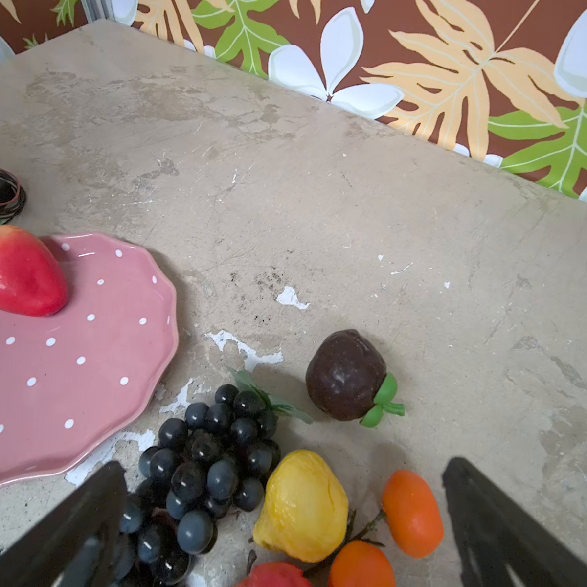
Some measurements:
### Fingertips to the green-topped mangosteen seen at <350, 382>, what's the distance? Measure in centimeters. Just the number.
13.4

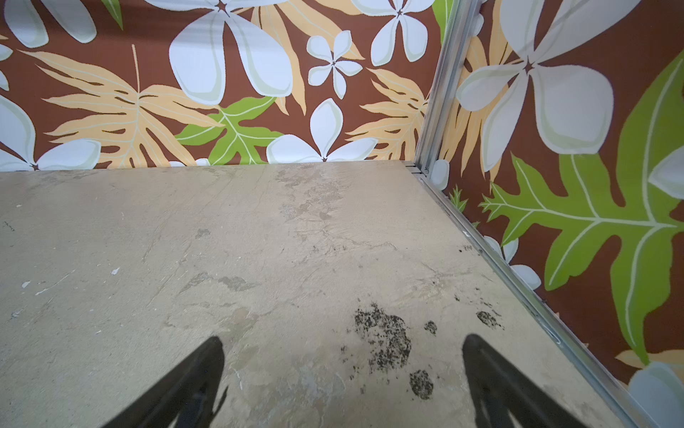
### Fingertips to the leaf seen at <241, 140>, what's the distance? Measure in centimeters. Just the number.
44.7

